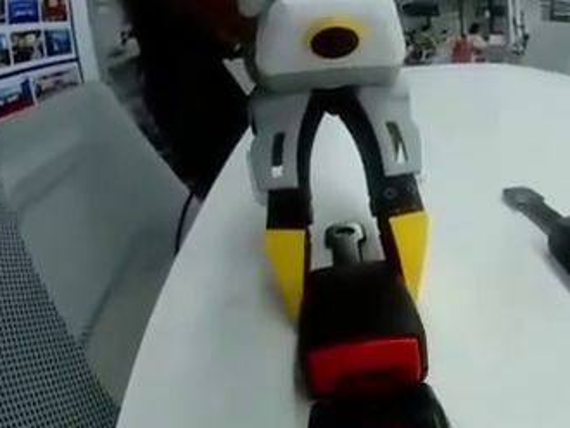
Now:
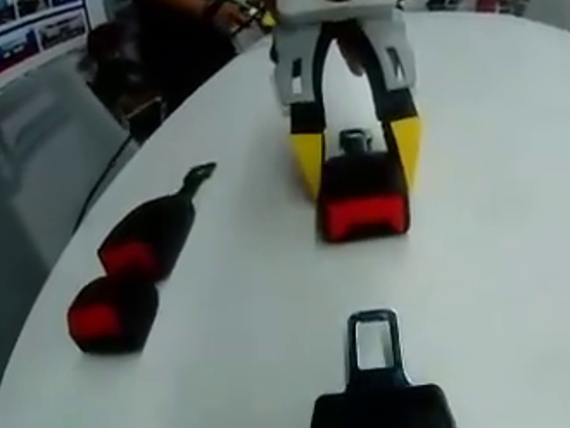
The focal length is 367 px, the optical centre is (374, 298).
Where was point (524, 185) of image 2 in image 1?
out of view
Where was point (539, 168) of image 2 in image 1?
out of view
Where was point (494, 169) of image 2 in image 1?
out of view
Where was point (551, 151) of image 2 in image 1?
out of view
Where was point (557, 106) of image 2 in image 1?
out of view
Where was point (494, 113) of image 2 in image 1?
out of view
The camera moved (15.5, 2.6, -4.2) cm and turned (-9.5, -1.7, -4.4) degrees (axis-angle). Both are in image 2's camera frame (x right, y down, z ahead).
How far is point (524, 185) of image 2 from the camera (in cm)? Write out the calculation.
Match in image 1: out of view, so can't triangulate
Depth by eye ≈ 23.8 cm
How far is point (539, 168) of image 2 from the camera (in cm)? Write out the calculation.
Match in image 1: out of view, so can't triangulate
Depth by eye ≈ 25.5 cm
